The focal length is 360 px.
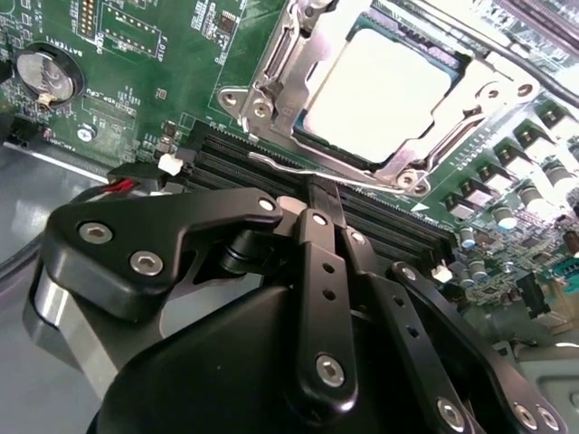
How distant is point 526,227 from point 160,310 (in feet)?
0.597

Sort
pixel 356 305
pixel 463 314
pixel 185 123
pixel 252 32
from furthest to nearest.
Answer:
1. pixel 463 314
2. pixel 185 123
3. pixel 252 32
4. pixel 356 305

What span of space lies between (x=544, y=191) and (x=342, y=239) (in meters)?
0.106

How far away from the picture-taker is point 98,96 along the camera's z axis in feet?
0.477

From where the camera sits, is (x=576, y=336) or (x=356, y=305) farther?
(x=576, y=336)

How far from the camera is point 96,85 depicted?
0.142 m

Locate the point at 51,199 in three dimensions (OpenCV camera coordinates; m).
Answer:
(-0.103, -0.007, 0.154)

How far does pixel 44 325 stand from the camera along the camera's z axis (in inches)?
2.94

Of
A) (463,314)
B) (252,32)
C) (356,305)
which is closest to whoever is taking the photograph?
(356,305)

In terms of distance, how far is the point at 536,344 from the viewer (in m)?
0.202

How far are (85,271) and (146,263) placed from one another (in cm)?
1.1

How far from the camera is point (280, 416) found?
6.0 centimetres

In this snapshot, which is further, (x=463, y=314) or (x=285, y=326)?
(x=463, y=314)

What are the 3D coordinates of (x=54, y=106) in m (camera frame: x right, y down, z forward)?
(-0.097, -0.045, 0.146)

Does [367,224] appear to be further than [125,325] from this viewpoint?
Yes

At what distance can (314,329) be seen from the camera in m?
0.071

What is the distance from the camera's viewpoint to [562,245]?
18.7cm

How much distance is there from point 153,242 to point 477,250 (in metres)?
0.179

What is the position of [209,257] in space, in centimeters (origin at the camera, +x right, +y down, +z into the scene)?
(-2.4, 1.3, 10.9)

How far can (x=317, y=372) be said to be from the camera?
0.062 meters

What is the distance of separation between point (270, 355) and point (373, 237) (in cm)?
12.9

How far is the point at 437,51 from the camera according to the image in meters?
0.118
